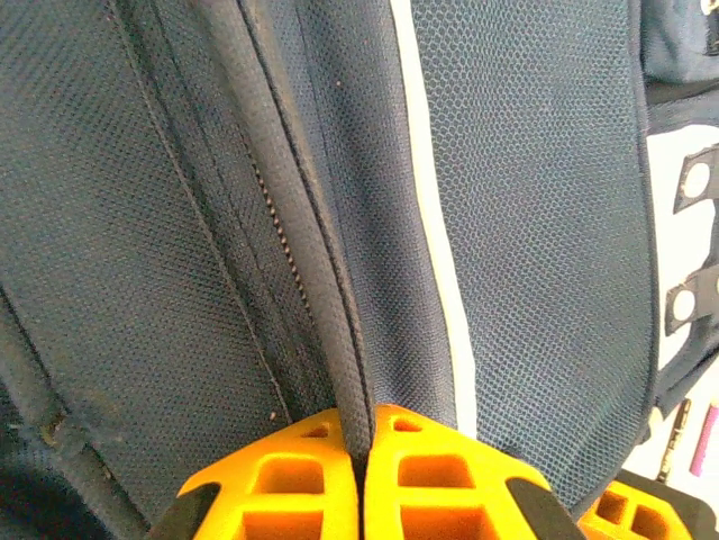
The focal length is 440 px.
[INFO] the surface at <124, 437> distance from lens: 102 mm
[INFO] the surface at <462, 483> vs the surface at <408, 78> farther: the surface at <408, 78>
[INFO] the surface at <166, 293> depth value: 99 mm
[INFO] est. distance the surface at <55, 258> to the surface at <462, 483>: 93 mm
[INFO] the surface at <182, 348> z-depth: 101 mm
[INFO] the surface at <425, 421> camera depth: 83 mm
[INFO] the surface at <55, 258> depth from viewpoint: 95 mm
